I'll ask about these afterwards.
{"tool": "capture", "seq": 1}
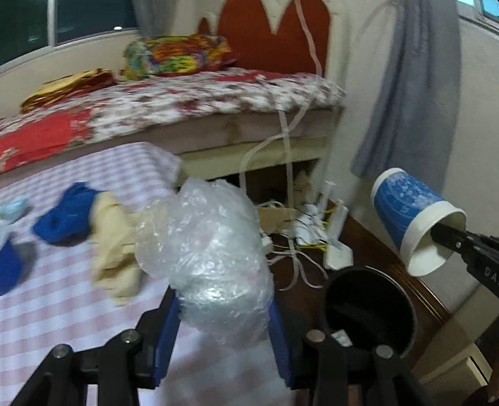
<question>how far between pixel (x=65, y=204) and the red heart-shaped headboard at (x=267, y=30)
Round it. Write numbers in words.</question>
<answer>Forty-six inches</answer>
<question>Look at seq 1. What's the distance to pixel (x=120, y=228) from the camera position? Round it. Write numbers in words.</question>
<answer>Seven inches</answer>
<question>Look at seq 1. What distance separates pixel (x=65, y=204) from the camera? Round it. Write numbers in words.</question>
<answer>Eight inches</answer>
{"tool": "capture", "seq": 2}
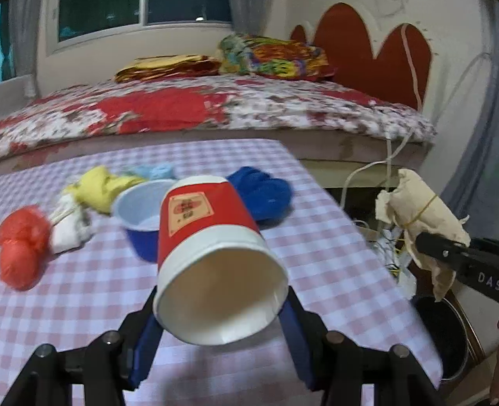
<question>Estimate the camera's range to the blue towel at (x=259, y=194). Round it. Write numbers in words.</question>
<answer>Ten inches</answer>
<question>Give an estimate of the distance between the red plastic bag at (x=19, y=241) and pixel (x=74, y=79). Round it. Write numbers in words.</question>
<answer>Eighty-one inches</answer>
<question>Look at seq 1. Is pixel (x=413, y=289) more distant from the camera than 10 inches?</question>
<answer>Yes</answer>
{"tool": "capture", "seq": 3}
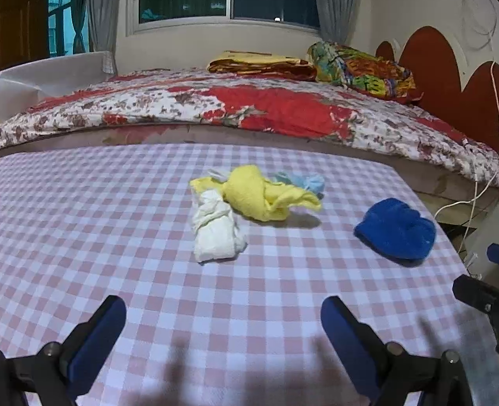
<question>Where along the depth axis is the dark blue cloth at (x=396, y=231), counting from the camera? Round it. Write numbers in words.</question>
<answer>Nine inches</answer>
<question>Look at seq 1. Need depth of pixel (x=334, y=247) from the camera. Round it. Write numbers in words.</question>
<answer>Thirty-two inches</answer>
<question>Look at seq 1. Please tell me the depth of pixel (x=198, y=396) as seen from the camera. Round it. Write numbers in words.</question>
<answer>Four inches</answer>
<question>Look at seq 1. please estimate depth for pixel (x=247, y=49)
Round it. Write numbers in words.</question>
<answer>Forty-four inches</answer>
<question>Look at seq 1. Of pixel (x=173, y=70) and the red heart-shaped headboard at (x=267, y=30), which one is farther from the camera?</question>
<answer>Pixel (x=173, y=70)</answer>
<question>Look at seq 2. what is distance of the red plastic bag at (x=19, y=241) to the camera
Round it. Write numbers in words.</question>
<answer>Six inches</answer>
